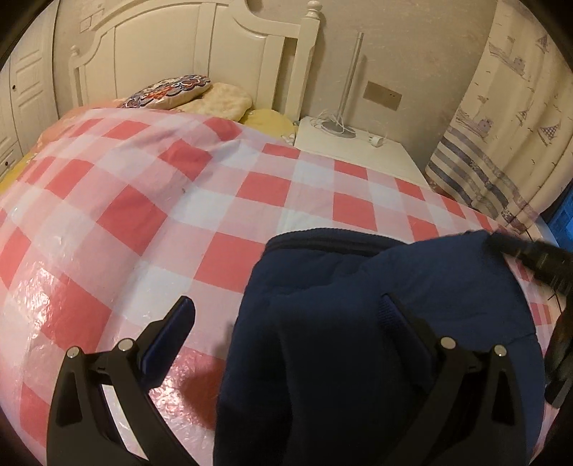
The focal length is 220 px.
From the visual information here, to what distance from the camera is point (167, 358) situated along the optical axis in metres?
0.074

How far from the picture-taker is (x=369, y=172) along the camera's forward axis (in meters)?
0.356

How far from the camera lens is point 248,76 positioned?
810 millimetres

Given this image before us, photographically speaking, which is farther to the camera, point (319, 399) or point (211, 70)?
point (211, 70)

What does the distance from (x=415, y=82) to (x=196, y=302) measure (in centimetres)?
121.0

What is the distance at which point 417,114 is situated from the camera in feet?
2.831

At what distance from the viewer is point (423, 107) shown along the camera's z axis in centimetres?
82.7

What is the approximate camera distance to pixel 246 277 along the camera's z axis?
7.75 inches

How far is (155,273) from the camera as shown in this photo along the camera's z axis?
174mm

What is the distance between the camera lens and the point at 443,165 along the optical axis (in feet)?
2.385

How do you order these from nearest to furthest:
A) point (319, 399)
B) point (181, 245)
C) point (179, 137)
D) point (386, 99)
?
point (319, 399) < point (181, 245) < point (179, 137) < point (386, 99)

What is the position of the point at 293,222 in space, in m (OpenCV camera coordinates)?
(0.007, -0.016, 0.251)

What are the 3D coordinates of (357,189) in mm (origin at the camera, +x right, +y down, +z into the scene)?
(105, -71, 315)

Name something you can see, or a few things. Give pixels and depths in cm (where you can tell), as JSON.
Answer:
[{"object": "pale pillow", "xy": [222, 102], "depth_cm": 72.0}, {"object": "patterned pillow", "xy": [168, 91], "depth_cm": 58.6}, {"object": "striped curtain", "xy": [501, 143]}, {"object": "bed", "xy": [150, 201], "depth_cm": 19.8}, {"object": "white panelled headboard", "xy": [179, 47]}, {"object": "white nightstand", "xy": [358, 151], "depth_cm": 80.2}]

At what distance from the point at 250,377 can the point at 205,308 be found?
86 millimetres

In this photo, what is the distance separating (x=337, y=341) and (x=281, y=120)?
92.7 centimetres

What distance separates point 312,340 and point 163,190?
0.213m

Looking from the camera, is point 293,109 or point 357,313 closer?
point 357,313
